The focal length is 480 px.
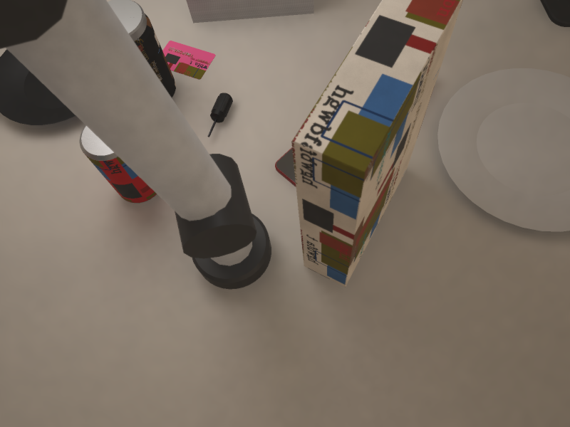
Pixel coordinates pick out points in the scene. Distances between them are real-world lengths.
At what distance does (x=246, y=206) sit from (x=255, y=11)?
1.432 ft

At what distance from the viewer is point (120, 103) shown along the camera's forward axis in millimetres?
284

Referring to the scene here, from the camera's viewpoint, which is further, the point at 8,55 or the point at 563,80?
the point at 8,55

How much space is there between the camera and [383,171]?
0.419 m

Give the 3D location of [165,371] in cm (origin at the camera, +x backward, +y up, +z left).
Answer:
(-56.1, -18.6, 14.0)

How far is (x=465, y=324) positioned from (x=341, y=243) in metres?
0.211

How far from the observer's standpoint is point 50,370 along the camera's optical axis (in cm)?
57.0

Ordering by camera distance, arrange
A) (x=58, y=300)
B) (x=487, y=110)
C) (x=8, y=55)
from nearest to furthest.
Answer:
(x=58, y=300), (x=487, y=110), (x=8, y=55)

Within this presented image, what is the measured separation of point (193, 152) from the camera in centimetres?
37.0

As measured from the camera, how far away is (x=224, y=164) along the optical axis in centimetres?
47.7

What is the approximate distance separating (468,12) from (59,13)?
28.12 inches

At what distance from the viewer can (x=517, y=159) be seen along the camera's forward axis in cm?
64.0

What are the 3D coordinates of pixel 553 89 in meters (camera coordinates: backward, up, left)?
(-0.674, 0.176, -0.381)

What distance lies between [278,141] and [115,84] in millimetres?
420

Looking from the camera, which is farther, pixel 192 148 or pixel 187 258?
pixel 187 258

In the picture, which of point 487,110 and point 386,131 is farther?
point 487,110

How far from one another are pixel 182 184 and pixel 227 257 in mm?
183

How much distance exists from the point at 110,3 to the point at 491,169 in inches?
21.45

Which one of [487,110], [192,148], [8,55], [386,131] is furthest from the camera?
[8,55]

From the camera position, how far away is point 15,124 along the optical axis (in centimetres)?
72.7

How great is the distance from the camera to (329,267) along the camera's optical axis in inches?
21.66

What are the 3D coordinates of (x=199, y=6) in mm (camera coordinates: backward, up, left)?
(-759, 330, 137)

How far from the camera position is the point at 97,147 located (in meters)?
0.551
